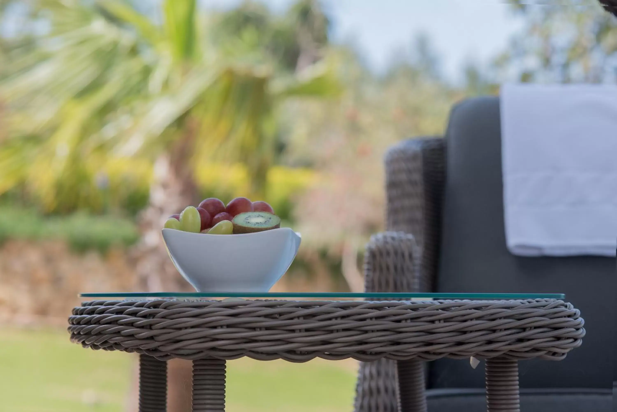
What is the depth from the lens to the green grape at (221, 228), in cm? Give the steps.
Edges: (206, 232), (232, 232)
Real size across the line of sight ≈ 2.7 cm
Size in pixels = 232 − 206 = 26 px
Focal length ≈ 1750 px
Depth = focal length × real size ÷ size in pixels = 1750 × 2.7 ÷ 26 = 181.7 cm
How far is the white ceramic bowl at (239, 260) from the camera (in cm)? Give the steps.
Edges: (165, 243), (301, 242)
Real size across the line of sight ≈ 14.2 cm
Size in pixels = √((301 − 165)² + (243 − 242)²) = 136 px
Depth = focal length × real size ÷ size in pixels = 1750 × 14.2 ÷ 136 = 182.7 cm
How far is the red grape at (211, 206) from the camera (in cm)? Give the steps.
Edges: (206, 198), (224, 211)
Real size across the line of sight ≈ 2.4 cm
Size in pixels = √((224 − 206)² + (211 − 198)²) = 22 px
Depth = focal length × real size ÷ size in pixels = 1750 × 2.4 ÷ 22 = 190.9 cm
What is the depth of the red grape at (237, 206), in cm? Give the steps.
Edges: (225, 211), (252, 203)
Real size across the line of sight ≈ 3.0 cm
Size in pixels = √((252 − 225)² + (211 − 203)²) = 28 px
Depth = focal length × real size ÷ size in pixels = 1750 × 3.0 ÷ 28 = 187.5 cm
